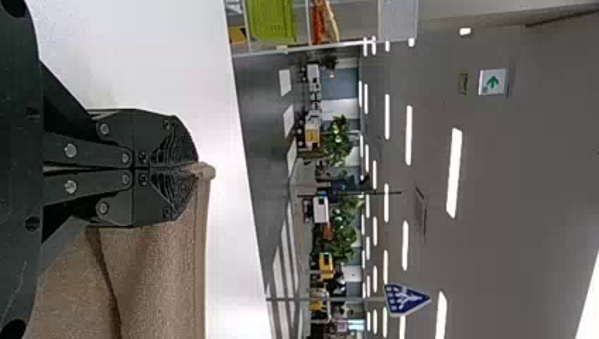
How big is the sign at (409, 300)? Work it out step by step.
Real size: about 47.8 cm
Opposite edges: (386, 300), (430, 300)
Size in the image = 430 - 386 = 44 px
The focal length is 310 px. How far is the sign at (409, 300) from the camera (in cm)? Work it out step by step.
Distance from the camera = focal length * real size / size in the image = 310 * 47.8 / 44 = 336.8 cm
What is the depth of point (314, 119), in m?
9.874
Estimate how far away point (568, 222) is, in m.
2.258
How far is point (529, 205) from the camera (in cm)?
269.3
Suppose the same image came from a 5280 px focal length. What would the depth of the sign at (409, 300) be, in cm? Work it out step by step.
Distance from the camera = focal length * real size / size in the image = 5280 * 47.8 / 44 = 5736.0 cm
